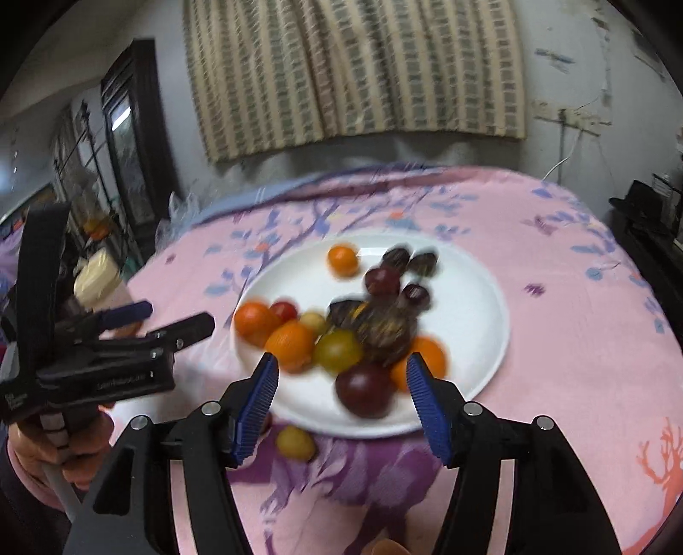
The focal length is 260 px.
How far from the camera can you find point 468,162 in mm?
867

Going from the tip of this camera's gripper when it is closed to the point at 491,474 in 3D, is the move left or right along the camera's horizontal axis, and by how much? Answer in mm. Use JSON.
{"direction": "right", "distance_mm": 36}

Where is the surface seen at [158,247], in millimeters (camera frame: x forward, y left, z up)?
(996, 862, 203)

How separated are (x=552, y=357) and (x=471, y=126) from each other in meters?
0.802

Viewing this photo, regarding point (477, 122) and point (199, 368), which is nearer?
point (199, 368)

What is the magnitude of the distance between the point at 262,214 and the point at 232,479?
487 mm

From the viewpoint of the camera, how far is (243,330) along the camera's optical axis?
208 mm

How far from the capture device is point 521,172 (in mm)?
794

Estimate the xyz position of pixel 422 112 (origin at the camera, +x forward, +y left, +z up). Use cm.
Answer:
(73.4, -27.7, 62.1)

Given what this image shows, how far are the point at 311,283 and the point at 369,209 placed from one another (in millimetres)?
213

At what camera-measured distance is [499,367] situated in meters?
0.186

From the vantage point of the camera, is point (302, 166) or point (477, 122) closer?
point (477, 122)

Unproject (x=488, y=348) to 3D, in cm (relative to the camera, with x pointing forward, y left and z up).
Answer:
(18.4, -11.6, -4.6)

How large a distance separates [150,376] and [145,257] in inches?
80.17

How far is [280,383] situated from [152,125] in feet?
5.484

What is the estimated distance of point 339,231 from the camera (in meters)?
0.416

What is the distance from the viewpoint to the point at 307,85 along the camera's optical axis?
0.714 m

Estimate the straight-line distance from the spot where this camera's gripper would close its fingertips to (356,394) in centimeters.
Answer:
3.9

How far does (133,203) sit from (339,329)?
6.220 feet

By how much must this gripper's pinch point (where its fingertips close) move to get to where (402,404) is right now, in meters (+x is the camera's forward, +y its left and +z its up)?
(0.048, -0.042, -0.046)

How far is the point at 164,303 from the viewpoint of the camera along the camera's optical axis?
0.339m

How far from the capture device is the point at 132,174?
1.145 meters

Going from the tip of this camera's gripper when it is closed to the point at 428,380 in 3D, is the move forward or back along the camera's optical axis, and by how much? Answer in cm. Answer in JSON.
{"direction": "back", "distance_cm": 3.6}

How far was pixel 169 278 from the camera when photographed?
395 mm

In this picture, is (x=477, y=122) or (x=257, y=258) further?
(x=477, y=122)

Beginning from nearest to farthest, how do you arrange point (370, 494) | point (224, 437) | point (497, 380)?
point (224, 437) → point (370, 494) → point (497, 380)

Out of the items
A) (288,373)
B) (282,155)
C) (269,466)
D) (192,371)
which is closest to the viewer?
(269,466)
